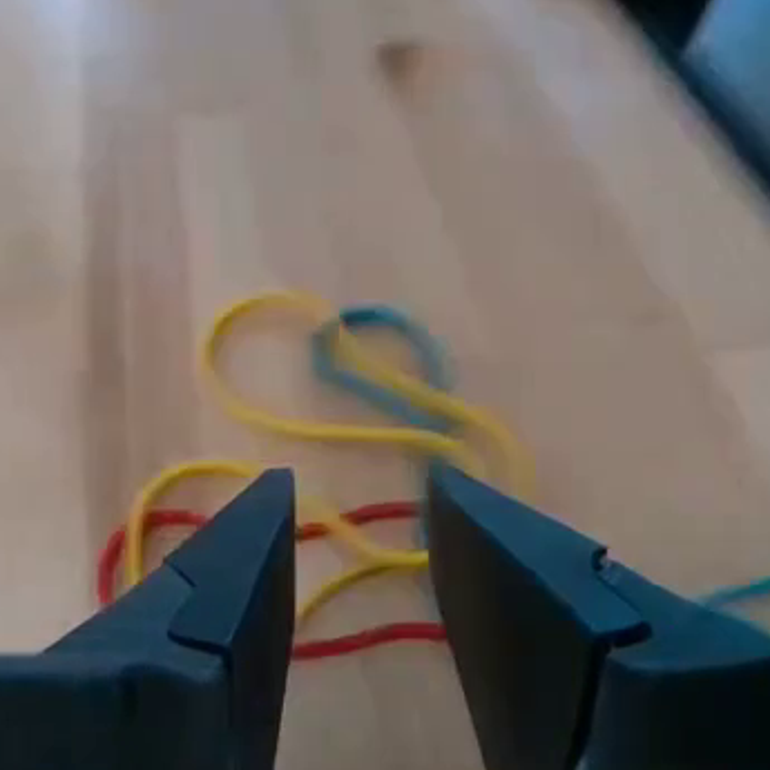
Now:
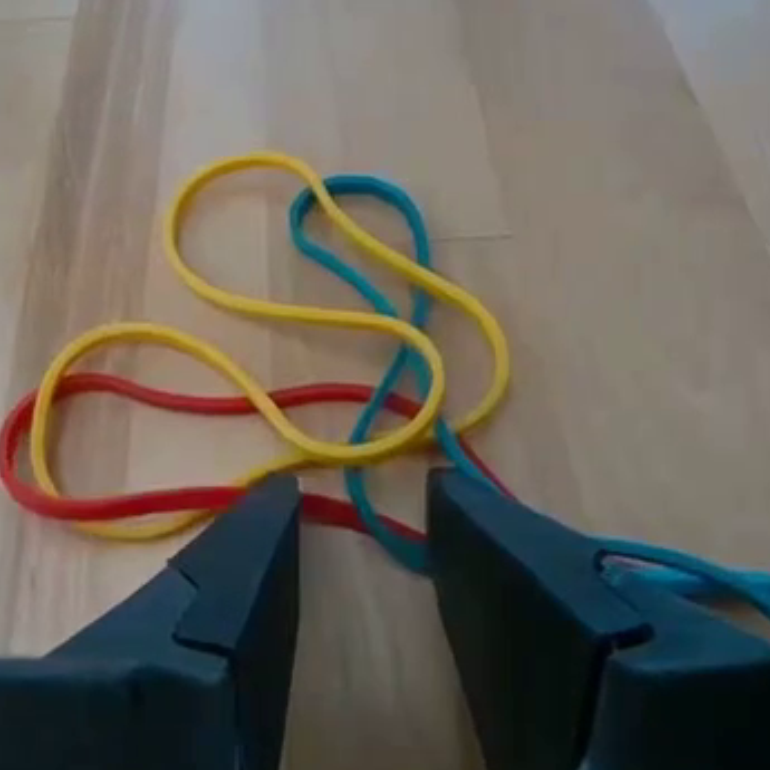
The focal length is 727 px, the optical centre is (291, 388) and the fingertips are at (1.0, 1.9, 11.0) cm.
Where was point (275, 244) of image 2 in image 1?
[302, 375]
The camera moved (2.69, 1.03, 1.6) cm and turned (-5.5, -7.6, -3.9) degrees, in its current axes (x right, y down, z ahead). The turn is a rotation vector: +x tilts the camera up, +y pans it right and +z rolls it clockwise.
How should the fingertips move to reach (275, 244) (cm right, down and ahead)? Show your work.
In image 1: (302, 375)
Lens distortion: small
Corrected for the turn = (302, 375) rotated by (5.5, 7.6, 3.9) degrees = (403, 308)
Parallax in x = 403 - 275 = 128 px
Pixels from centre = 403 - 291 = 112 px
Depth = (focal length × move right - pixels from centre × move ahead) / parallax = (727 × 2.69 - 112 × 1.6) / 128 = (1955.63 - 179.2) / 128 = 1776.43 / 128 = 13.9 cm
Right of the camera = (x - centre x) × depth / focal length = (275 - 291) × 13.9 / 727 = -0.3 cm
Down from the camera = (y - centre y) × depth / focal length = (244 - 388) × 13.9 / 727 = -2.8 cm
From the fingertips = (right, down, depth) - fingertips = (-0.3, -2.8, 13.9) - (1.0, 1.9, 11.0) = (-1.3, -4.7, 2.9) cm
Between the fingers? no
